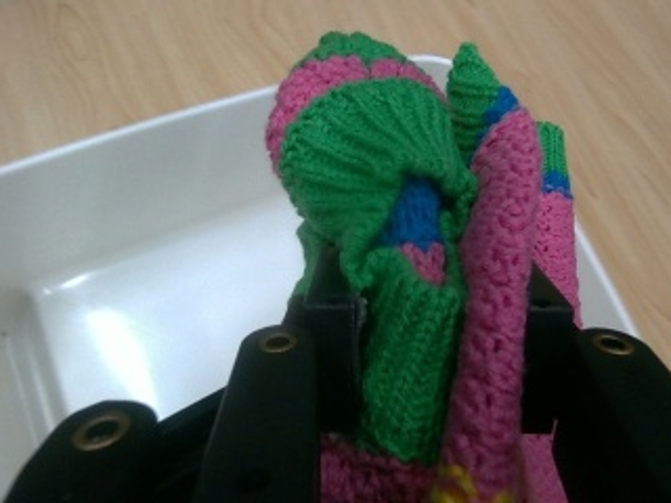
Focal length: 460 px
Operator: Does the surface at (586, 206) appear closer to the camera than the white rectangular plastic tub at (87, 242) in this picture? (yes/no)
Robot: No.
